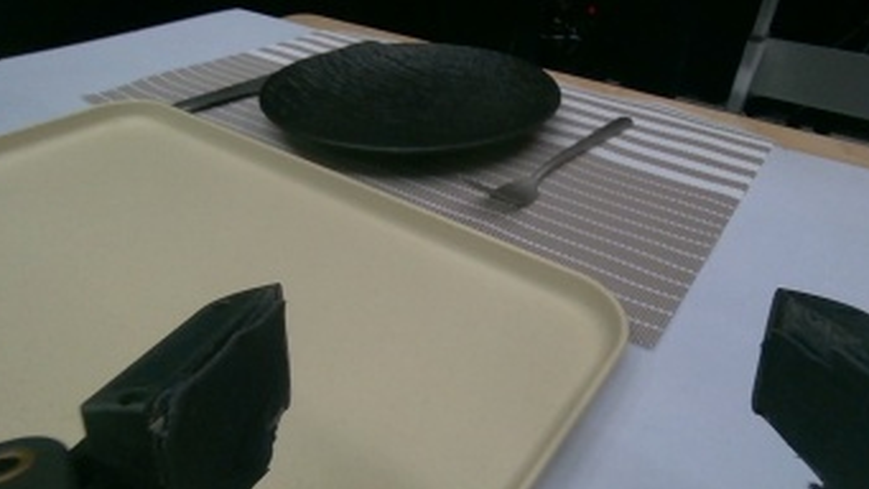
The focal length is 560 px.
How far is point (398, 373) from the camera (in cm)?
21.1
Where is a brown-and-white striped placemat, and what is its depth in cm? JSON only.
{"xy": [625, 220], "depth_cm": 30.3}
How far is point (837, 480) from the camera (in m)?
0.076
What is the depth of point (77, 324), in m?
0.227
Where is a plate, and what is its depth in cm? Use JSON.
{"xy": [373, 98], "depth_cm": 40.7}
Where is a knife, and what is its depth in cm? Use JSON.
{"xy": [245, 87], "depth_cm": 43.7}
